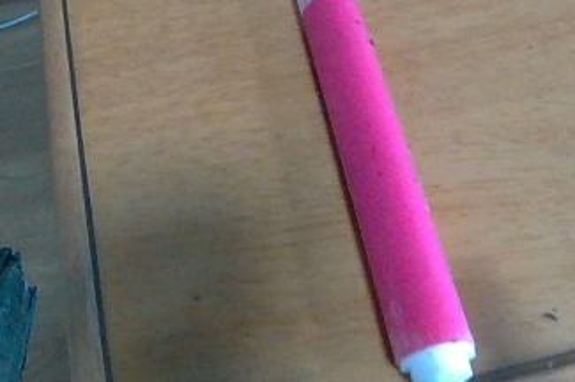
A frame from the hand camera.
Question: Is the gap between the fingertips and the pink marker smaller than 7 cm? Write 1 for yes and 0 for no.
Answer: 1

